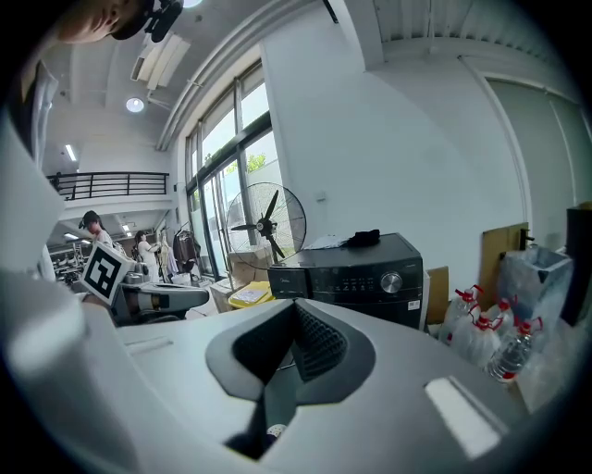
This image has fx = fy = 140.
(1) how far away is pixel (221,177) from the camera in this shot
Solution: about 2609 mm
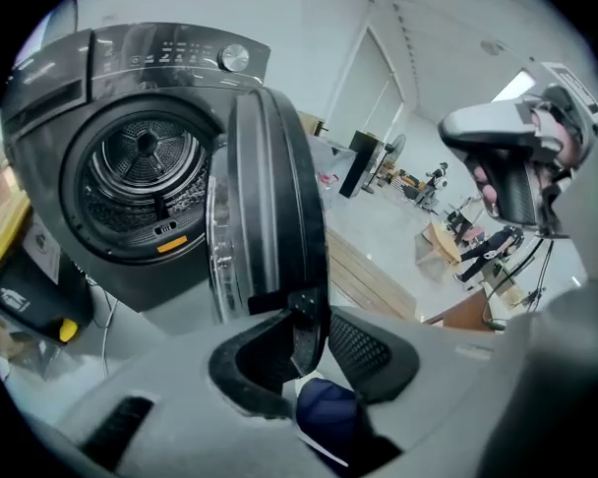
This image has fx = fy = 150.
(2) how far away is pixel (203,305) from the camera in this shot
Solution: about 573 mm
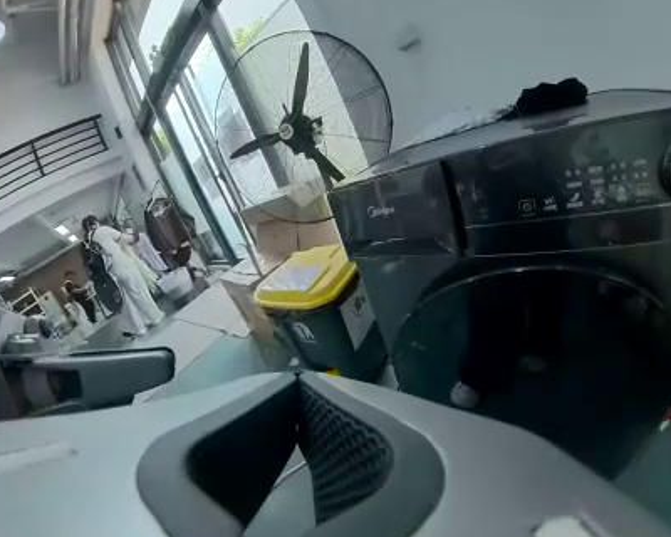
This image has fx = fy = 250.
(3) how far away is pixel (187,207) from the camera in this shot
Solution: about 3340 mm
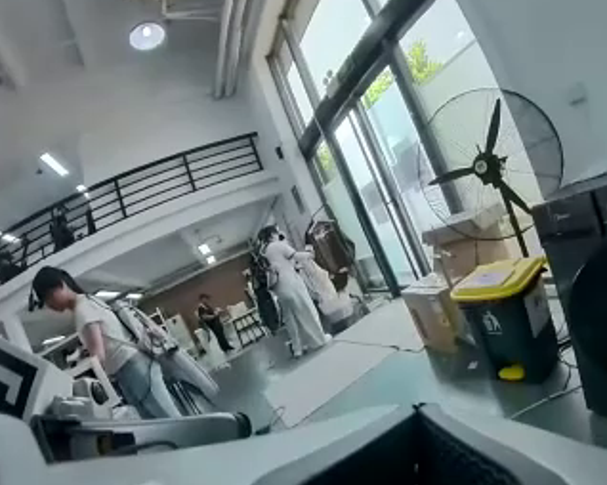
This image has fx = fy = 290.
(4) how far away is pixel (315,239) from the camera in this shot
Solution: about 4256 mm
